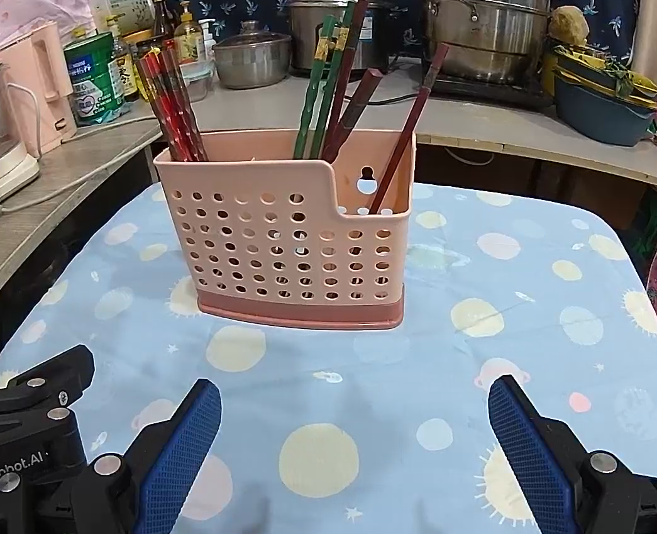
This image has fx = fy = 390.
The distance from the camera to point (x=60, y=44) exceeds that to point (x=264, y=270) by 19.0 centimeters.
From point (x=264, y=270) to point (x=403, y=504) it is 19.3 centimeters.
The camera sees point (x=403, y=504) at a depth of 20.4 centimeters.
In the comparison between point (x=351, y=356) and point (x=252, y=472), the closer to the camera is point (x=252, y=472).
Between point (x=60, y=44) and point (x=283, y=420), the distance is 71.4 centimeters.
